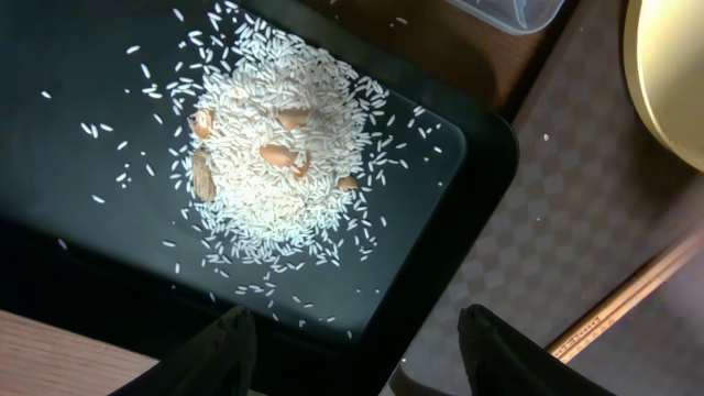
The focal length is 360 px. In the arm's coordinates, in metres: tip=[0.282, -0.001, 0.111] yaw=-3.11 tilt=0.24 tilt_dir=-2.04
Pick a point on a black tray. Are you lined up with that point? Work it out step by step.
Black tray: pixel (74, 287)
Spot straight below the gripper: (330, 208)
Gap right in the image: about -0.138 m
Gap up in the image: about -0.039 m
Image right, in the arm's axes = (cos(yaw), sin(yaw)) = (cos(-3.11), sin(-3.11)) = (-1.000, -0.032)
Image up, in the arm's axes = (-sin(yaw), cos(yaw)) = (0.032, -1.000)
Move = gap right * image right + gap up * image up = -0.138 * (-1.000, -0.032) + (-0.039) * (0.032, -1.000) = (0.137, 0.043) m
Goal = tip + move = (0.282, -0.001) + (0.137, 0.043) = (0.419, 0.042) m
Distance to move = sqrt(0.137^2 + 0.043^2) = 0.144 m
Lined up (within 0.02 m)? 0.144 >= 0.02, so no
